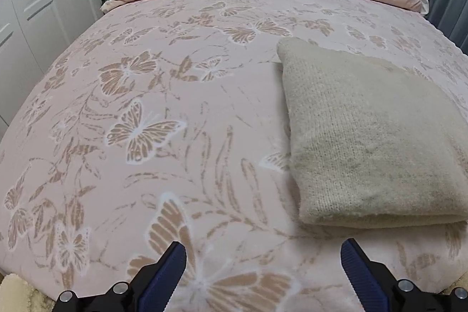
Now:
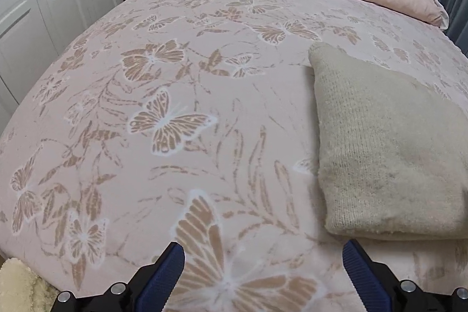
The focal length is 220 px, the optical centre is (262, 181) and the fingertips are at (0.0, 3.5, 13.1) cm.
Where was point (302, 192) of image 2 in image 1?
[269, 187]
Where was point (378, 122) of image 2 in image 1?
[348, 100]
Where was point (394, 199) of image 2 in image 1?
[373, 176]
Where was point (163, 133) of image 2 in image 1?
[136, 142]
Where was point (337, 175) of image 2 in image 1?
[309, 160]
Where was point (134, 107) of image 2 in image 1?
[110, 120]
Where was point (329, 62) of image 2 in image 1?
[297, 52]
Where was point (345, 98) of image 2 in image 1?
[313, 82]
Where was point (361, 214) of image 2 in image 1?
[337, 196]
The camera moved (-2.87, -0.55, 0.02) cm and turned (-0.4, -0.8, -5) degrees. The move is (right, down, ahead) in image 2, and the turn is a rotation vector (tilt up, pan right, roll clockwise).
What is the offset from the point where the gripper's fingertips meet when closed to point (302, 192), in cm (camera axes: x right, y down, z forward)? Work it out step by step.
In image 1: (269, 187)
Lens distortion: small
Corrected for the turn = (269, 187) rotated by (0.4, 0.8, 5) degrees = (272, 186)
Parallax in x = 272 − 302 = -30 px
Pixels from centre = 272 − 262 = 10 px
Depth = (focal length × move right − pixels from centre × move ahead) ÷ parallax = (220 × (-2.87) − 10 × 0.02) ÷ (-30) = (-631.4 − 0.2) ÷ (-30) = -631.6 ÷ (-30) = 21.1 cm
Right of the camera = (x − centre x) × depth ÷ focal length = (302 − 262) × 21.1 ÷ 220 = 3.8 cm
Down from the camera = (y − centre y) × depth ÷ focal length = (192 − 181) × 21.1 ÷ 220 = 1.1 cm
Offset = (right, down, depth) − fingertips = (3.8, 1.1, 21.1) − (0.0, 3.5, 13.1) = (3.8, -2.4, 8.0) cm
Between the fingers? no
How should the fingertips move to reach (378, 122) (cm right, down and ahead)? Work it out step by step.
In image 1: (348, 100)
Lens distortion: too large to triangulate
Estimated depth ≈ 17.9 cm
Right of the camera ≈ 10.8 cm
Down from the camera ≈ -5.5 cm
Offset = (right, down, depth) − fingertips = (10.8, -5.5, 17.9) − (0.0, 3.5, 13.1) = (10.8, -9.0, 4.8) cm
Between the fingers? no
